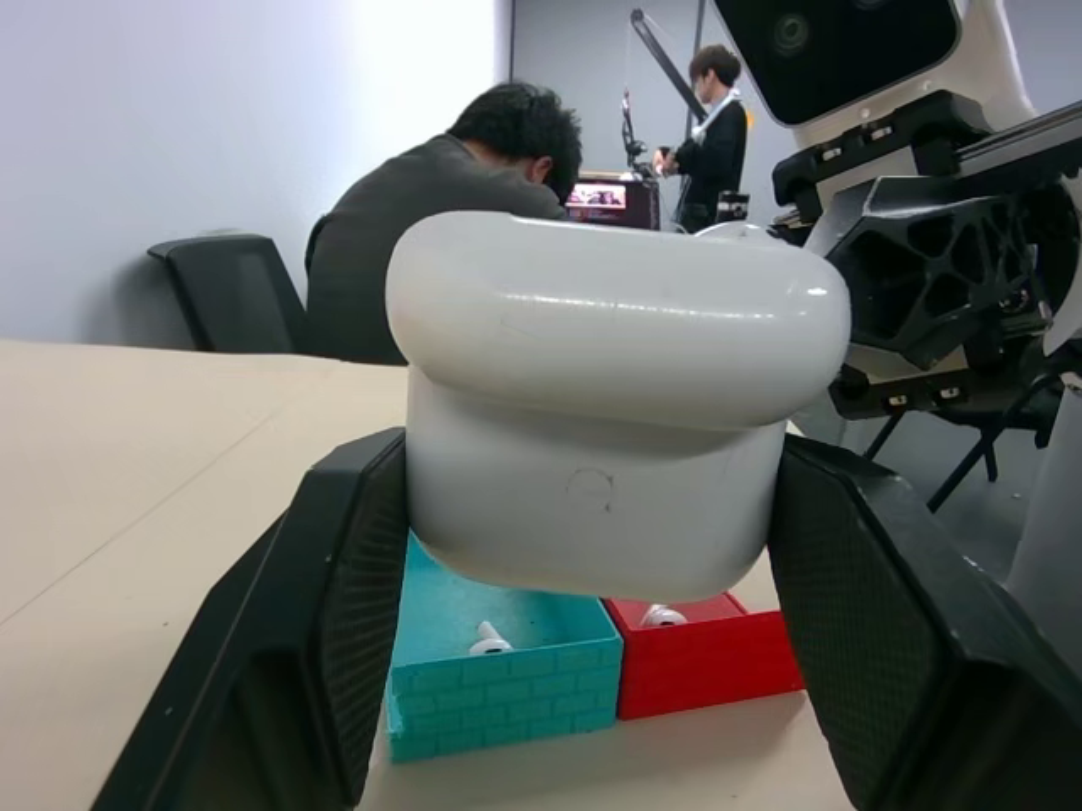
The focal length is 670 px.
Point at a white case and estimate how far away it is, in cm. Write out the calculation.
Location: (592, 423)
Endpoints: (408, 392), (783, 427)
Span in pixels = sqrt((783 - 408)^2 + (427 - 392)^2) = 377 px
Real span: about 4.9 cm
Depth = focal length * real span / span in pixels = 670 * 4.9 / 377 = 8.7 cm
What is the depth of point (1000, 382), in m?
0.126
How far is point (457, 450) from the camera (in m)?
0.086
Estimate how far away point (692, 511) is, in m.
0.086
